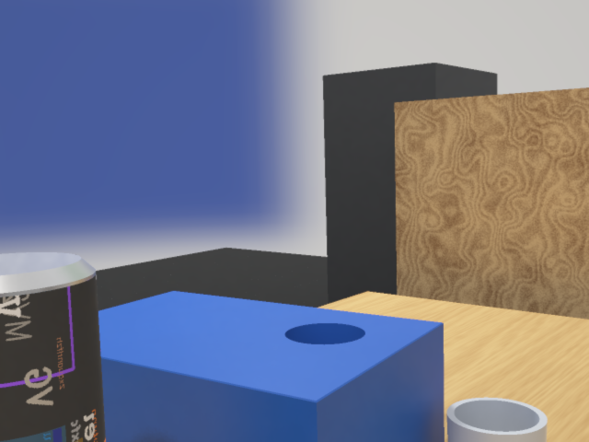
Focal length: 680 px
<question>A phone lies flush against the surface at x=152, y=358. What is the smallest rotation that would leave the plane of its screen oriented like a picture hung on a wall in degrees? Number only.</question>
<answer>90</answer>
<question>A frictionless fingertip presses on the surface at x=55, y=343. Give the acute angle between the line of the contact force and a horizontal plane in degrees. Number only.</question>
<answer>0</answer>
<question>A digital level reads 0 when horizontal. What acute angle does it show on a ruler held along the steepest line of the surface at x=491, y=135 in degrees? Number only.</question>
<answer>90</answer>
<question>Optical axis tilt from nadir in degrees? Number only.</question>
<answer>84</answer>
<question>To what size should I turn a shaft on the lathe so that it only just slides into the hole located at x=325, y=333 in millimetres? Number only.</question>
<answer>39</answer>
